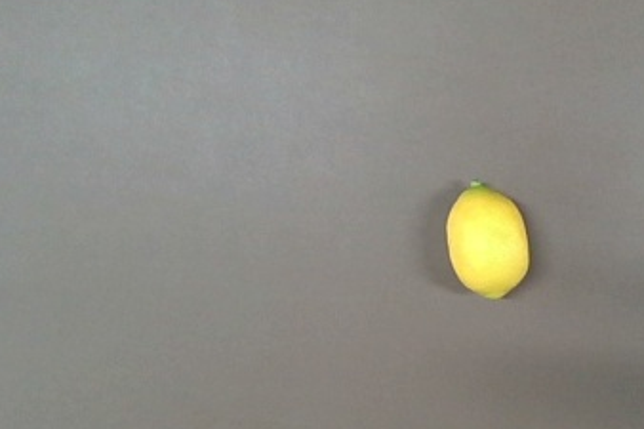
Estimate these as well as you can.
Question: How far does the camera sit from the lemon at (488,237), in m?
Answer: about 0.563 m

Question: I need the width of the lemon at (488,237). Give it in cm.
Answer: about 6.2 cm

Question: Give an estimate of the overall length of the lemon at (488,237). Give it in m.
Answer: about 0.092 m

